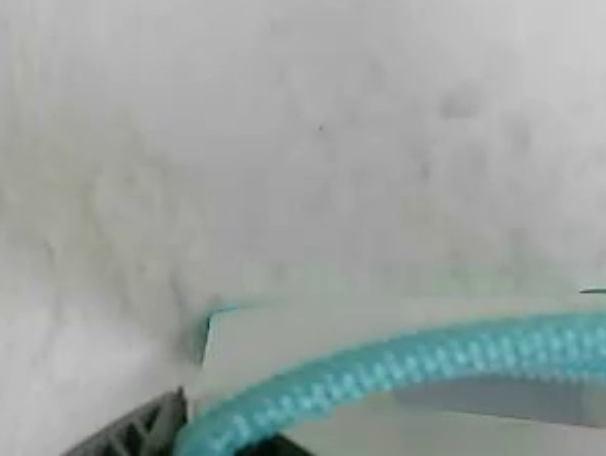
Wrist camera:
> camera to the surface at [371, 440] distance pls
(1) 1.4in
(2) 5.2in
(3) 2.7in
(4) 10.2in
4
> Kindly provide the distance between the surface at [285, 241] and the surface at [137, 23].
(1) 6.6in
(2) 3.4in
2
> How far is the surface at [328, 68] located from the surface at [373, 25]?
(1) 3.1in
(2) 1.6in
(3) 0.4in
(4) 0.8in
4
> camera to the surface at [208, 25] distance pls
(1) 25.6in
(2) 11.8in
2
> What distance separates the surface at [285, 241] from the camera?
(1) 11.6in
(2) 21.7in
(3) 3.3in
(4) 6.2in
1
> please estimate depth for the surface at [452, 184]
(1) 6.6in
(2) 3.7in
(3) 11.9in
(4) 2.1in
3
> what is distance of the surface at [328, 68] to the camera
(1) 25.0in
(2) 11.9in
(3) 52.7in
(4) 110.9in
2
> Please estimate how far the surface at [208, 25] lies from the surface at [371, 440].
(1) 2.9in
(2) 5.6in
2
